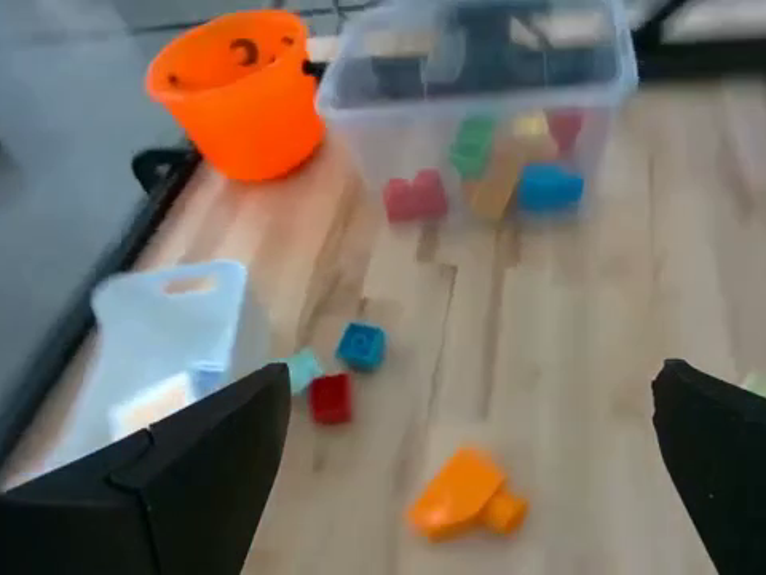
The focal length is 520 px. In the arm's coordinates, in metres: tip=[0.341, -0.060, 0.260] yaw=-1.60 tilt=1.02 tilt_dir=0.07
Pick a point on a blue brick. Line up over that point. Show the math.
Blue brick: at (363, 341)
Where the gripper would land: below the picture
Error right in the picture ≈ -0.100 m
Error up in the picture ≈ 0.184 m
Picture right, in the arm's axes = (cos(yaw), sin(yaw)) = (cos(-1.60), sin(-1.60)) = (-0.029, -1.000)
Picture up, in the arm's axes = (-sin(yaw), cos(yaw)) = (1.000, -0.029)
Move = error right × picture right + error up × picture up = -0.100 × (-0.029, -1.000) + 0.184 × (1.000, -0.029) = (0.187, 0.095) m
New position = tip + move = (0.341, -0.060) + (0.187, 0.095) = (0.528, 0.035) m
Length of the move = √(0.187² + 0.095²) = 0.210 m
Lined up already (within 0.02 m)? 0.210 ≥ 0.02, so no
